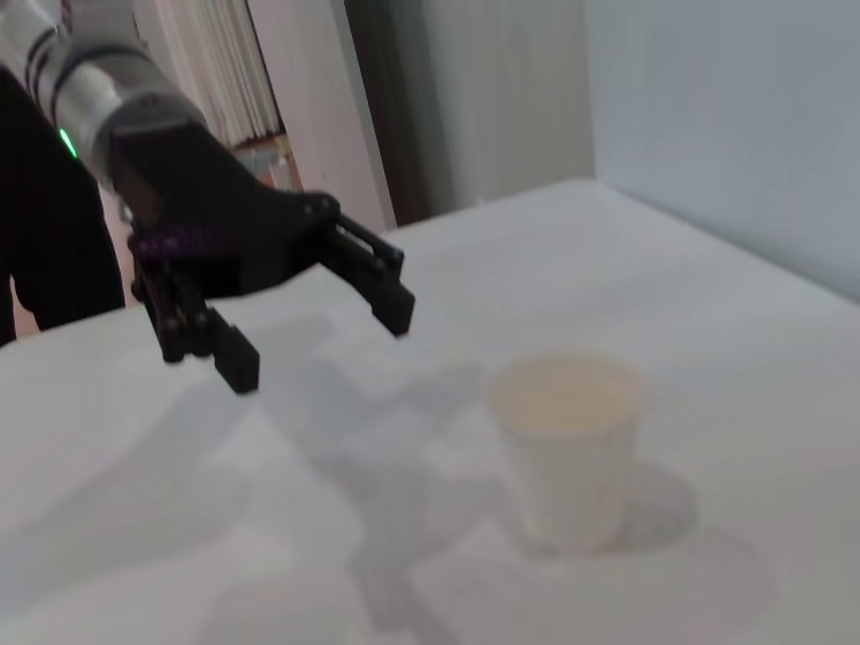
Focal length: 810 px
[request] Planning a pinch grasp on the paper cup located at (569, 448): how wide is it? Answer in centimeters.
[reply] 6.2 centimeters
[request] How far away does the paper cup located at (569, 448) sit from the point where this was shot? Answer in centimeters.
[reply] 36.3 centimeters
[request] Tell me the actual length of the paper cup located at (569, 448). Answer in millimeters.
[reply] 96 millimeters
